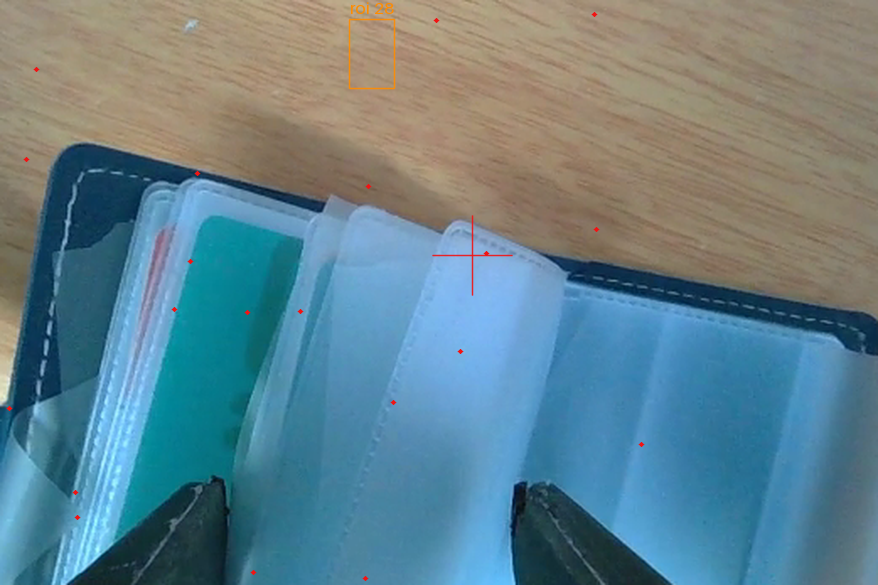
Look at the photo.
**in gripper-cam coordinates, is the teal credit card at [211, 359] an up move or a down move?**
Up from the camera's view.

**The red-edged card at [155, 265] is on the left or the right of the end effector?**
Left for the red-edged card at [155, 265].

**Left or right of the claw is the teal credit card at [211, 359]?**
Left, no doubt.

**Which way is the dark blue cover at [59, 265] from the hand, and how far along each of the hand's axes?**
0.045 m left, 0.033 m up and 0.016 m forward to reach the dark blue cover at [59, 265].

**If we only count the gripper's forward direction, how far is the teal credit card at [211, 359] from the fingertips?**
Looks like 0.011 m.

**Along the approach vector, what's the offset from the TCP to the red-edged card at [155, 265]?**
The red-edged card at [155, 265] is 0.017 m ahead.

